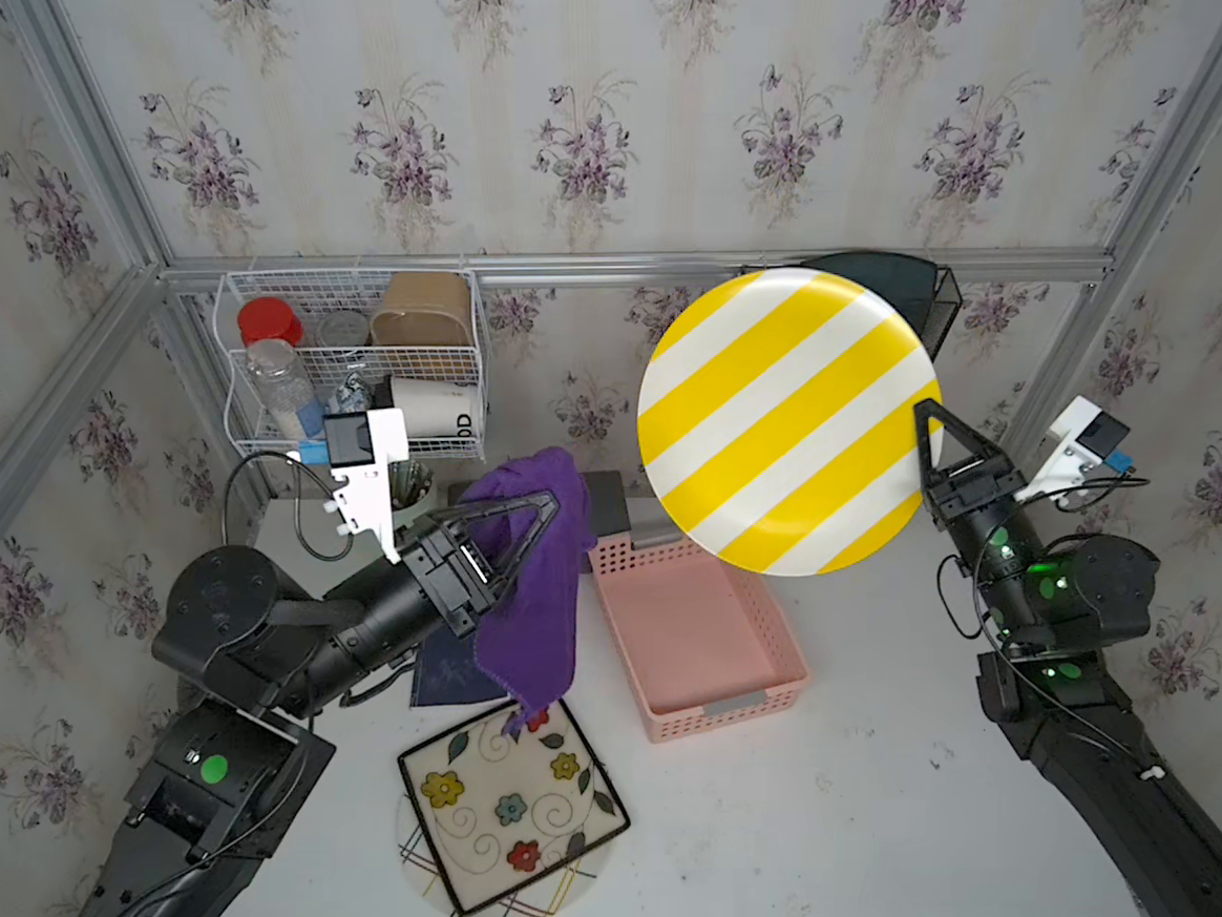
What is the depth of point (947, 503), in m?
0.583
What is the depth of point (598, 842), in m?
0.849
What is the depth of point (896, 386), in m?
0.636
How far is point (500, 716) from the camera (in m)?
0.948
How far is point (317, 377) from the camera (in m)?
0.964
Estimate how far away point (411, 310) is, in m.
0.898
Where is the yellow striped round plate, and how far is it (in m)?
(780, 415), 0.638 m
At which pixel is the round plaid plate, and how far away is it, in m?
(554, 891), 0.833 m
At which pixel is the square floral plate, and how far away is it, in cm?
(499, 812), 87.8 cm
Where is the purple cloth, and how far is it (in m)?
(544, 601), 0.507 m
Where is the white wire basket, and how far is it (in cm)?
(303, 344), 98.1 cm
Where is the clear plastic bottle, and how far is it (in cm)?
(273, 380), 86.5 cm
